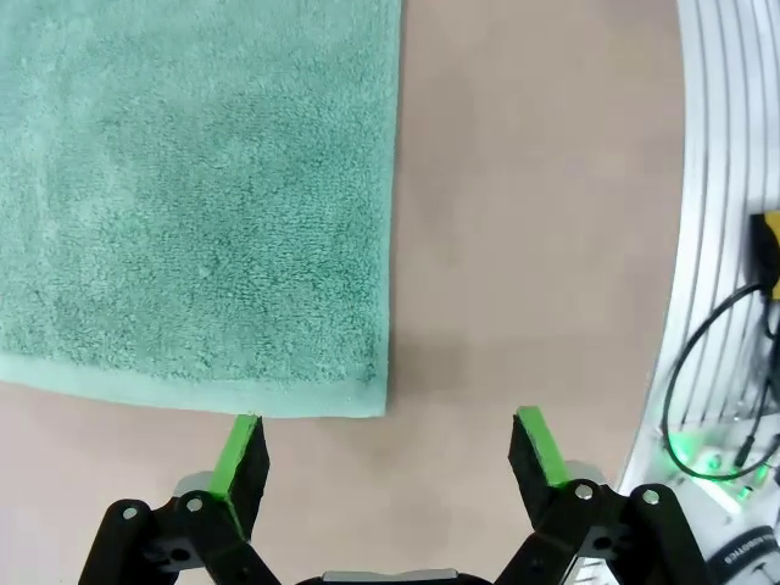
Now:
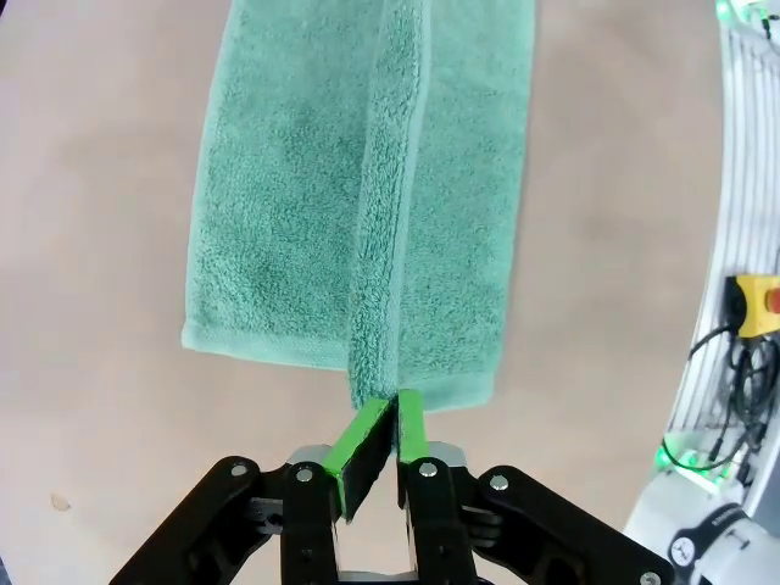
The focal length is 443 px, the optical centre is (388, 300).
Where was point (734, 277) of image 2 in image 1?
[762, 215]
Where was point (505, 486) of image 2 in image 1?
on the gripper
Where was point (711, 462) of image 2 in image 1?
[737, 468]
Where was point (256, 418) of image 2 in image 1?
[57, 456]
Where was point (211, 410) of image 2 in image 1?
[25, 446]
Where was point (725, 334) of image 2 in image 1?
[757, 294]
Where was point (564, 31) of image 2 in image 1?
out of view
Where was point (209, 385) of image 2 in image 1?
[16, 423]
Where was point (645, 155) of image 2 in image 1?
[506, 32]
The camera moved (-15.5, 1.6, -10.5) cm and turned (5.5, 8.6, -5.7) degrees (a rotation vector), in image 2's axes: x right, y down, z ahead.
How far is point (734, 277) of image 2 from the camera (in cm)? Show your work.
Match in image 1: (762, 215)
Lens distortion: too large to triangulate
Estimated depth ≈ 46.1 cm
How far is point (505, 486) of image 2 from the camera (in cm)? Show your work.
Match in image 1: it moves with the camera, so can't triangulate
Estimated depth ≈ 10.3 cm
